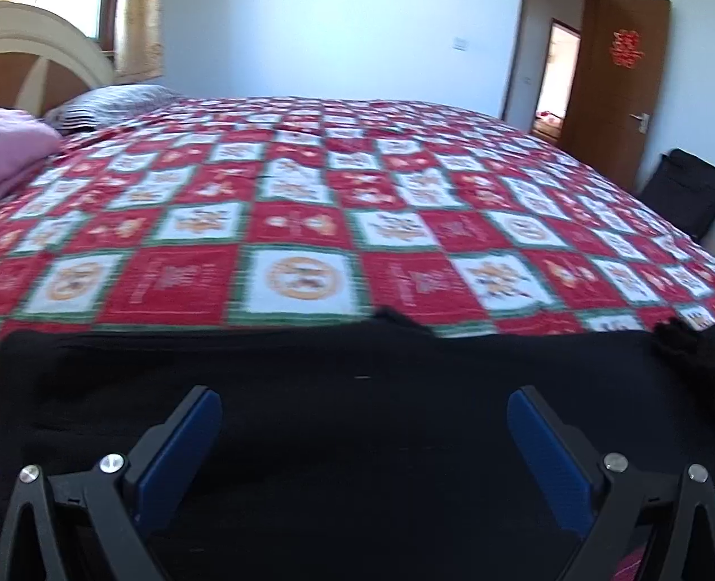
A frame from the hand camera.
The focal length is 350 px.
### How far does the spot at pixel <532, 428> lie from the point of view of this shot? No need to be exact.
Around 8 cm.

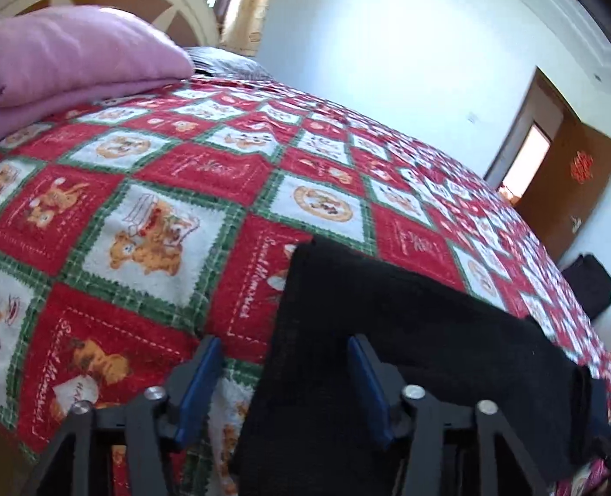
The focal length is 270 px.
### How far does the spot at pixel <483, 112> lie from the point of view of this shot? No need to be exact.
Around 185 cm.

